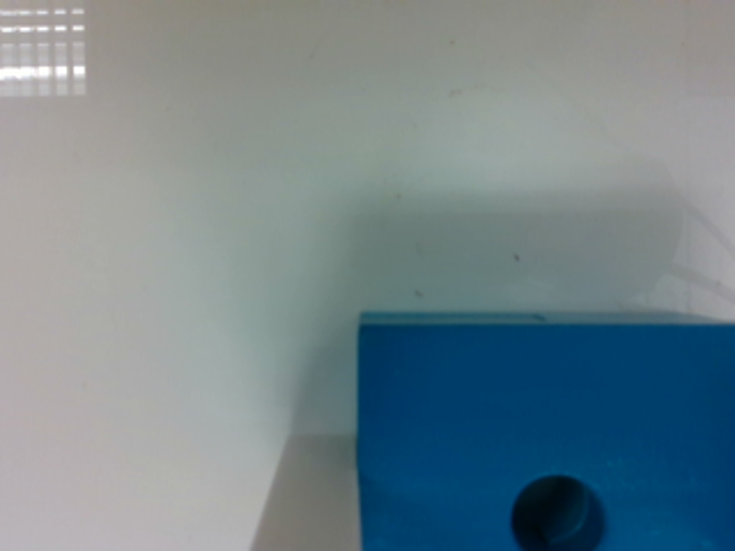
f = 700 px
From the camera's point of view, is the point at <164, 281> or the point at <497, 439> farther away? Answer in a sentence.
The point at <164, 281> is more distant.
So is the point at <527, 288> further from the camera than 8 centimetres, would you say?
Yes.
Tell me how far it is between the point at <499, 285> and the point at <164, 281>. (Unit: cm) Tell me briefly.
Looks like 7.2 centimetres.
